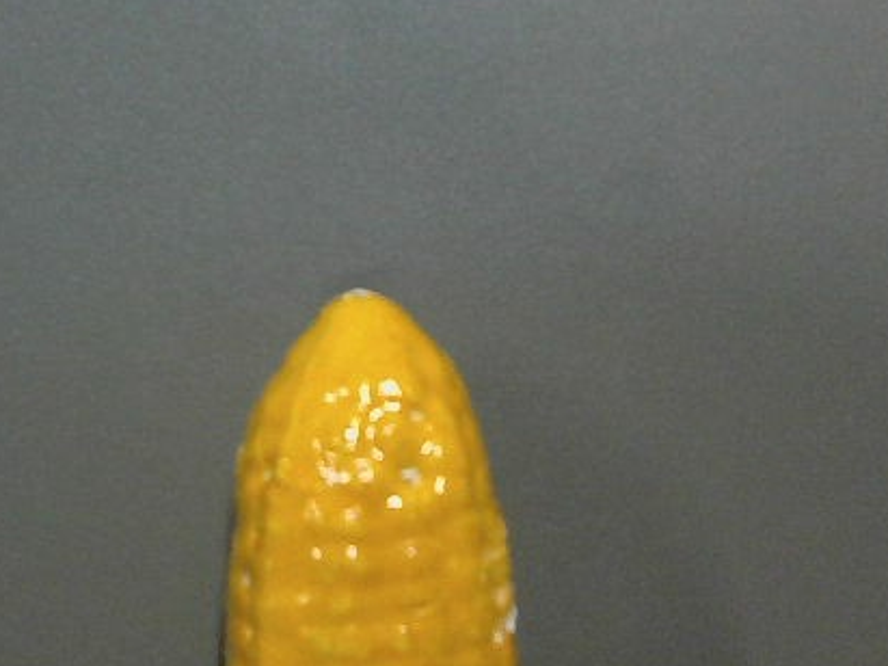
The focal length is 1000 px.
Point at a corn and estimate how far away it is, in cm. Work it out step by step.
Location: (372, 660)
Endpoints: (231, 554), (505, 535)
Size in the image = sqrt((505 - 231)^2 + (554 - 535)^2) = 275 px
Real size: about 3.5 cm
Distance = focal length * real size / size in the image = 1000 * 3.5 / 275 = 12.7 cm
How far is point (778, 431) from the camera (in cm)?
15.9
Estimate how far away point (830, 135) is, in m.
0.160
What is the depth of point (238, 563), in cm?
12.9
